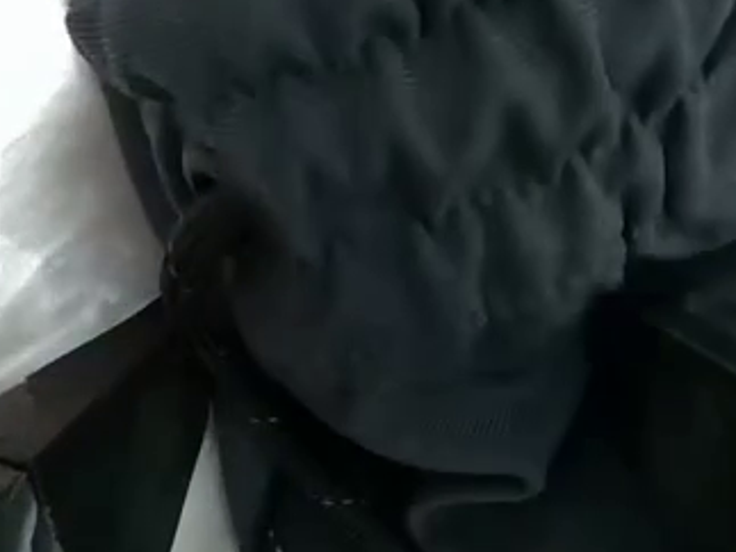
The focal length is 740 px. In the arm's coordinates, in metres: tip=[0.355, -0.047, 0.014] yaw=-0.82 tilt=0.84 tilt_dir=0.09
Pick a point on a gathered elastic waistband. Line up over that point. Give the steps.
Gathered elastic waistband: at (463, 122)
Spot straight below the gripper: (402, 325)
Gap right in the picture ≈ -0.011 m (as if seen from straight overhead; perspective puts the point's pixel right of the landing spot)
Gap up in the picture ≈ 0.020 m
Picture right, in the arm's axes = (cos(yaw), sin(yaw)) = (cos(-0.82), sin(-0.82)) = (0.682, -0.731)
Picture up, in the arm's axes = (-sin(yaw), cos(yaw)) = (0.731, 0.682)
Move = gap right × picture right + gap up × picture up = -0.011 × (0.682, -0.731) + 0.020 × (0.731, 0.682) = (0.007, 0.022) m
Target = tip + move = (0.355, -0.047) + (0.007, 0.022) = (0.362, -0.025) m
Length of the move = √(0.007² + 0.022²) = 0.023 m
Already lined up (within 0.02 m)? 0.023 ≥ 0.02, so no
